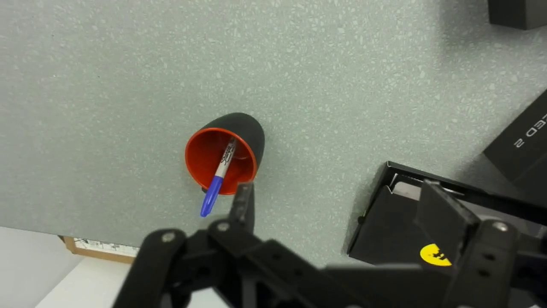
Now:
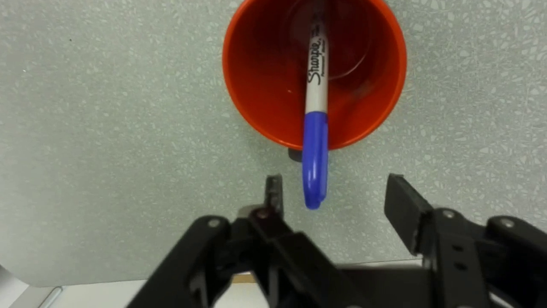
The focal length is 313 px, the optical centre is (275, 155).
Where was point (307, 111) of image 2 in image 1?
[215, 174]
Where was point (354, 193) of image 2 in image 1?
hidden
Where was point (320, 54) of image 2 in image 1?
[230, 152]
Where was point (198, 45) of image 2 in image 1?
[175, 113]
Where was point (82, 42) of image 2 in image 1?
[106, 80]
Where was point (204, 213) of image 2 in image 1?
[135, 202]
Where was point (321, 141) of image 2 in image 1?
[216, 188]
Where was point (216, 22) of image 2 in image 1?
[189, 107]
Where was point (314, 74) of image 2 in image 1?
[224, 160]
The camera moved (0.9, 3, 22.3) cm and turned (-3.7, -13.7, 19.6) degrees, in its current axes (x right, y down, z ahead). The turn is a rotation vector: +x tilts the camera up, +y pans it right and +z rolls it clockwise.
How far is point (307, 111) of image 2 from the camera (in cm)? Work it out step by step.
Match in image 1: (215, 174)
Lens distortion: small
Without the rotation = (215, 174) rotated by (3.7, 13.7, -19.6) degrees = (295, 160)
Shift in y = 160 - 111 = 49 px
Pixels from centre = 160 - 155 = 5 px
Depth = (focal length * move down - pixels from centre * move ahead) / shift = (313 * 3 - 5 * 22.3) / 49 = (939 - 111.5) / 49 = 827.5 / 49 = 16.9 cm
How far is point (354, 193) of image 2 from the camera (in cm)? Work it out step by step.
Match in image 1: hidden, so can't triangulate
Estimated depth ~ 29.1 cm
